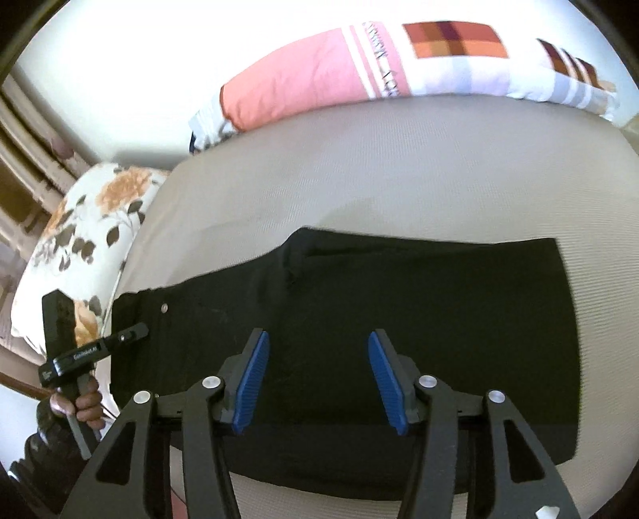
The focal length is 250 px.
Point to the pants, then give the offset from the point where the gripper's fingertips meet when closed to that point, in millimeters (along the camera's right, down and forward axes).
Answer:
(439, 319), offset (95, 2, 49)

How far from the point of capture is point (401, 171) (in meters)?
0.264

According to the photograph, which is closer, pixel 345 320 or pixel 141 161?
pixel 345 320

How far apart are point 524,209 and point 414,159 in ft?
0.482

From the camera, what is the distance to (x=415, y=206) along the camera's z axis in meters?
0.236

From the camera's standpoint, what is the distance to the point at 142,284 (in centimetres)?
36.8

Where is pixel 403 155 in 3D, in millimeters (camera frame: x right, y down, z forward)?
(106, -147, 275)

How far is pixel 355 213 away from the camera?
25.9cm

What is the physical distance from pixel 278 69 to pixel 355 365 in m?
0.479

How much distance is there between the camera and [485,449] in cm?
4.8

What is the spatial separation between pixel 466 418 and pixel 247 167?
43.4 cm

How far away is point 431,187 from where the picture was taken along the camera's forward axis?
23.9 centimetres

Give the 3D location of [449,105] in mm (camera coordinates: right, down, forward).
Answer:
(212, -271, 292)

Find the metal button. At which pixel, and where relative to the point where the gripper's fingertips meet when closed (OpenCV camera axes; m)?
(163, 307), offset (-0.207, 0.011, 0.148)

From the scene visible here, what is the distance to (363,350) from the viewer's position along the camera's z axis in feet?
0.621

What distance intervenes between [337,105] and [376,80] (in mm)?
99

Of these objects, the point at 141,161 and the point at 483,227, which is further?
the point at 141,161

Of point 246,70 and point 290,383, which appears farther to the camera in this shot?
point 246,70

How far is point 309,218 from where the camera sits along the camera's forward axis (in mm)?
280
